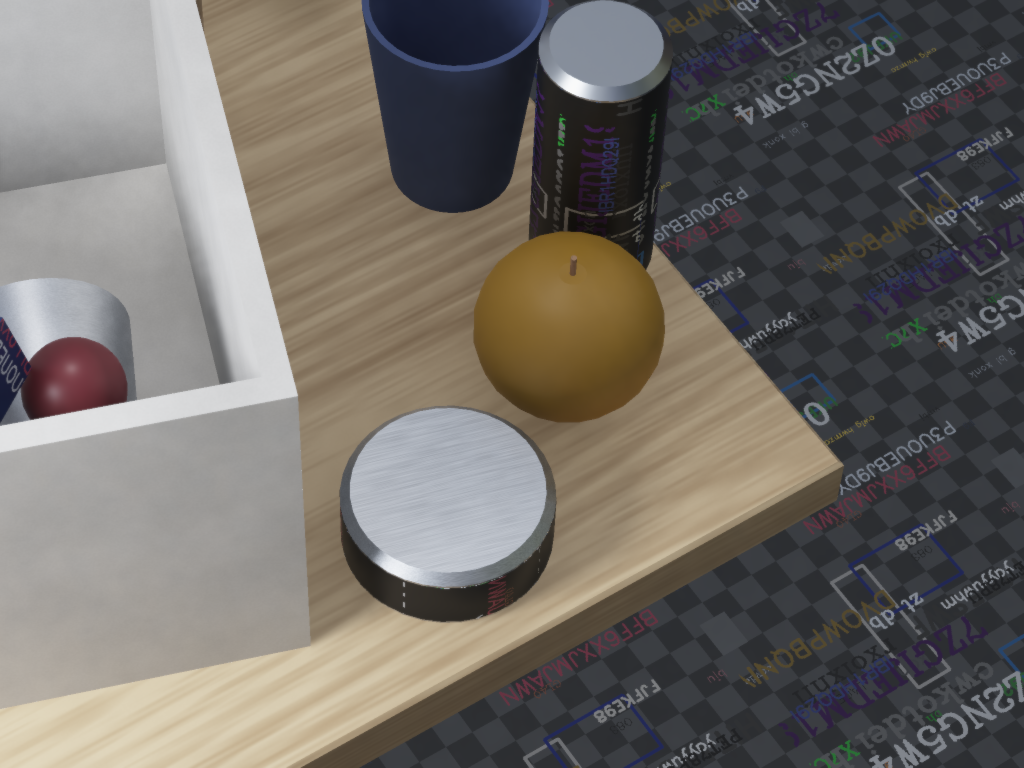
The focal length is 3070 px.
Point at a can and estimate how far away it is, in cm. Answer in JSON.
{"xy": [600, 124], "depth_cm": 120.5}
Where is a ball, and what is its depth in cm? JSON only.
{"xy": [72, 378], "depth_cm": 113.3}
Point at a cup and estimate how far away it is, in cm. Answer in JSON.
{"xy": [453, 107], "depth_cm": 125.5}
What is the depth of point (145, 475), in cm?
107.6
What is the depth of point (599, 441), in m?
1.26
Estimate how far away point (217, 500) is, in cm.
110.0
